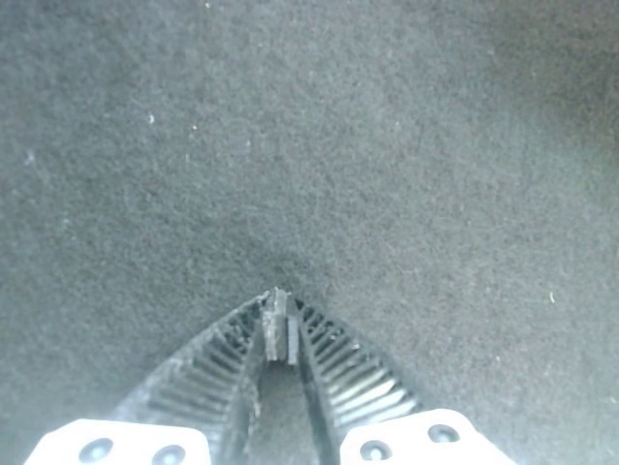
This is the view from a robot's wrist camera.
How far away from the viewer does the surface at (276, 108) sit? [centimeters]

14.3 cm

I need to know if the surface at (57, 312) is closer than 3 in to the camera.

No

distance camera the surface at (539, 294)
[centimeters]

15.2 cm

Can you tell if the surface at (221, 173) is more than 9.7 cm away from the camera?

Yes

